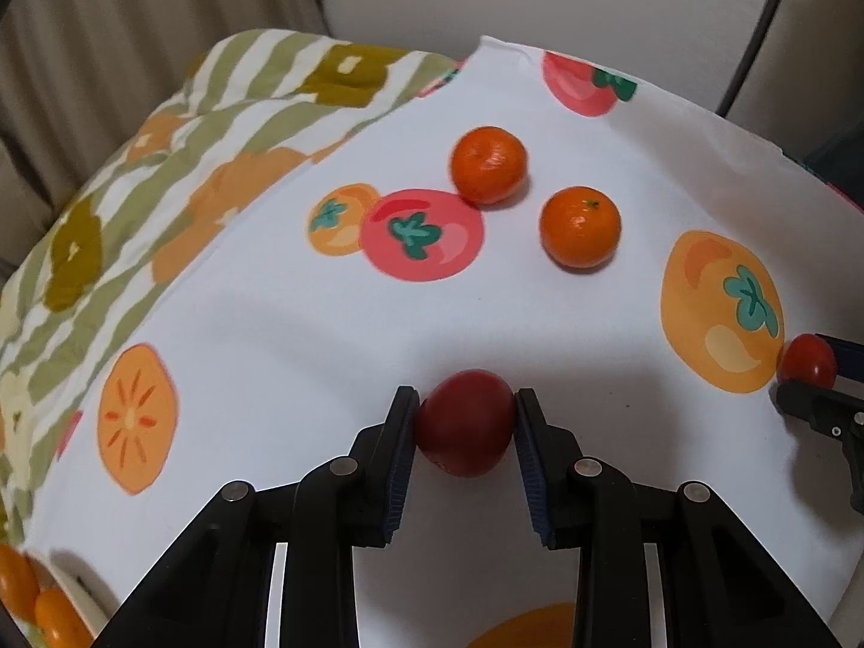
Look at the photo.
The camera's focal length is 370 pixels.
**Tell me the distance from the viewpoint to the red tomato near [467, 420]. Give it in cm.**
about 10.2 centimeters

**Jaw opening for the red tomato near [467, 420] in cm?**
about 2.9 centimeters

